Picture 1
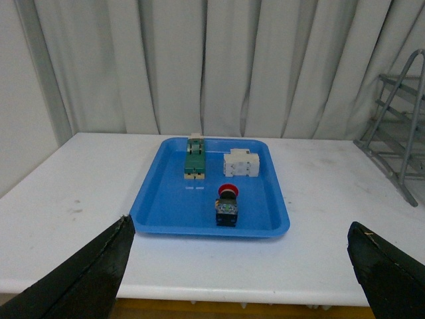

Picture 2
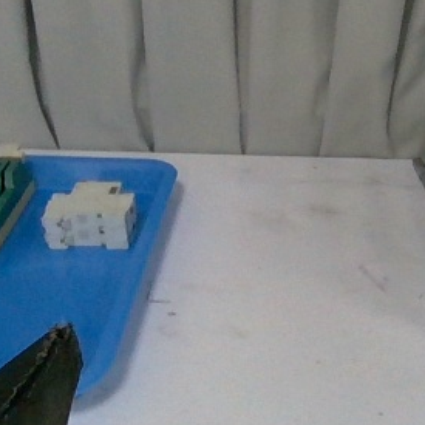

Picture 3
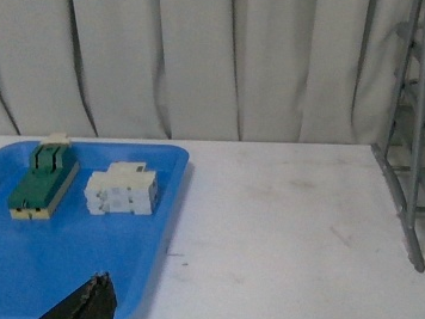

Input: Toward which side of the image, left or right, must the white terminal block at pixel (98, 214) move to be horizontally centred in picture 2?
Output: right
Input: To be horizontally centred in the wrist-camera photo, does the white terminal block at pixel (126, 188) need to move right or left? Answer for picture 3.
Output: right
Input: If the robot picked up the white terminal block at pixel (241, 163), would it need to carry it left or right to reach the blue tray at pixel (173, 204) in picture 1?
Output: left
